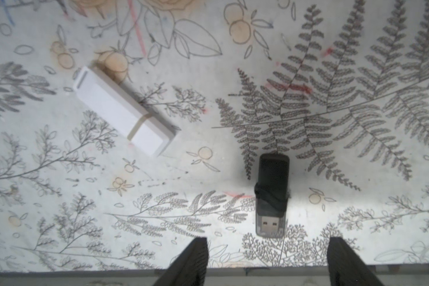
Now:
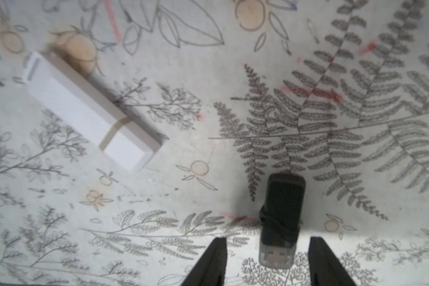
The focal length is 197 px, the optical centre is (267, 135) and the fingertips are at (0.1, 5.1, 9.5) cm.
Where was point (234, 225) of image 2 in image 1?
[234, 202]
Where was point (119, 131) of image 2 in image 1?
[144, 123]
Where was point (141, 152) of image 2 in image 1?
[160, 139]
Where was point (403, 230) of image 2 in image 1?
[374, 199]
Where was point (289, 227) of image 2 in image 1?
[279, 199]
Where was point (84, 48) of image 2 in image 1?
[118, 63]
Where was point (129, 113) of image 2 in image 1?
[150, 111]
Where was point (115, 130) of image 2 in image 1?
[140, 123]
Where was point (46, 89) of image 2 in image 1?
[91, 94]
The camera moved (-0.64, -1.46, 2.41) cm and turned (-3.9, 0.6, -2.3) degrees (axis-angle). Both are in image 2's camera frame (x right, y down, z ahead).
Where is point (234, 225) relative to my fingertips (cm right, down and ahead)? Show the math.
Match in image 1: (234, 202)
Lens distortion: small
With the camera's turn undone = (234, 202) rotated by (3.9, -0.6, 2.3) degrees = (230, 186)
Parallax in y = 186 - 225 = -39 px
Pixels from centre = 186 - 135 = 51 px
Depth = (focal length * move down - pixels from centre * move ahead) / parallax = (197 * (-1.46) - 51 * 2.41) / (-39) = (-287.62 - 122.91) / (-39) = -410.53 / (-39) = 10.5 cm
Right of the camera: about -1.8 cm
Down from the camera: about 4.5 cm
From the fingertips = (right, down, depth) - fingertips = (-1.8, 4.5, 10.5) - (0.1, 5.1, 9.5) = (-1.9, -0.6, 1.0) cm
Would the fingertips close on that exact spot? maybe
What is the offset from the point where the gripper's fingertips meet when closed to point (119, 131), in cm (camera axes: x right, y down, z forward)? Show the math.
Match in image 1: (144, 123)
Lens distortion: small
With the camera's turn undone = (144, 123) rotated by (3.9, -0.6, 2.3) degrees = (141, 104)
Parallax in y = 104 - 131 = -27 px
Pixels from centre = 104 - 135 = -31 px
Depth = (focal length * move down - pixels from centre * move ahead) / parallax = (197 * (-1.46) - (-31) * 2.41) / (-27) = (-287.62 - (-74.71)) / (-27) = -212.91 / (-27) = 7.9 cm
Right of the camera = (x - centre x) * depth / focal length = (119 - 267) * 7.9 / 197 = -5.9 cm
Down from the camera = (y - centre y) * depth / focal length = (131 - 135) * 7.9 / 197 = -0.2 cm
From the fingertips = (right, down, depth) - fingertips = (-5.9, -0.2, 7.9) - (0.1, 5.1, 9.5) = (-6.0, -5.3, -1.6) cm
Would the fingertips close on that exact spot? no
